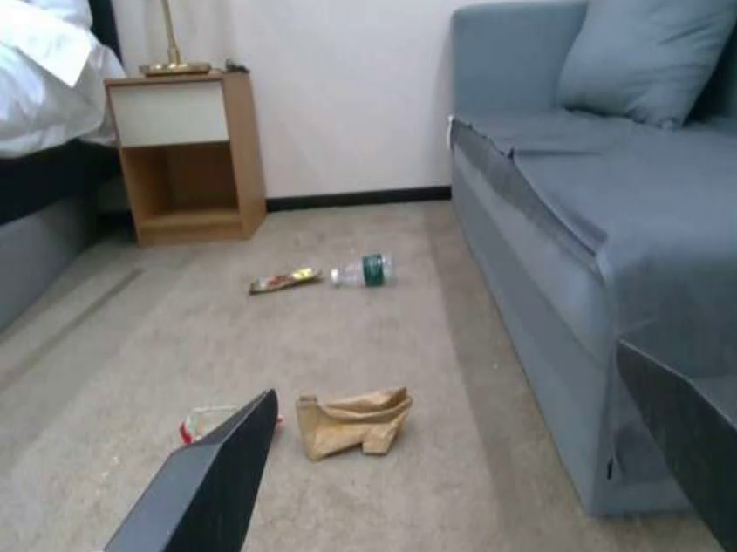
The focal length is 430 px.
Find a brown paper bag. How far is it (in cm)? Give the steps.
Pixel: (367, 420)
Edge pixels: (300, 429), (405, 420)
Size in pixels = √((405 - 300)² + (429 - 420)²) = 105 px
Physical size ≈ 16.8 cm
Depth = focal length × physical size / size in pixels = 430 × 16.8 / 105 = 68.8 cm
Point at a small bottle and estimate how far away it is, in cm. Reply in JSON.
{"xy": [373, 269], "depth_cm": 118.1}
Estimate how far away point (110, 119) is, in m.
1.438
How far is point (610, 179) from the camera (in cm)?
63.2
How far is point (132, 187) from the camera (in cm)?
149.1
